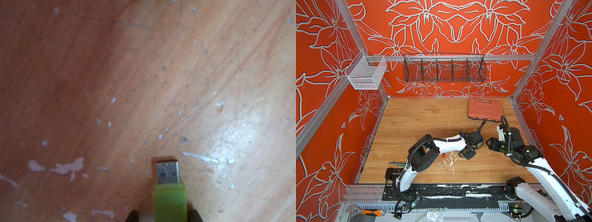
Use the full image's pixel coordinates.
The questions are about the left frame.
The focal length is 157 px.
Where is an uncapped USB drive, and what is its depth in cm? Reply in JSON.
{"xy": [170, 219], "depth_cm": 8.5}
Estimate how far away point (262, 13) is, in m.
0.074
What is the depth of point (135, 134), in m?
0.084
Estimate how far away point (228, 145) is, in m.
0.086
